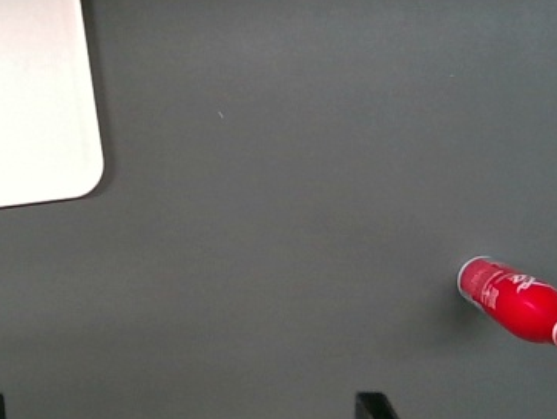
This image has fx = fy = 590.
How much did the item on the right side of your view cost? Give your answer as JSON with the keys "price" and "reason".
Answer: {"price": null, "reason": "The price can't be told from this photo."}
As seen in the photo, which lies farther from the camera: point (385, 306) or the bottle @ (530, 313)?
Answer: Comparing point (385, 306) with the bottle @ (530, 313), the object at greater depth is point (385, 306).
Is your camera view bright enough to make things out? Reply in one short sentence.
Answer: Yes, the lighting is good enough to see things clearly, though the image is slightly soft.
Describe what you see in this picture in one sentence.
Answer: A red bottle-shaped container with white lettering lies on its side at the right of a plain grey surface, with part of a white, round-cornered object at the upper left and dark gripper tips at the bottom edge.
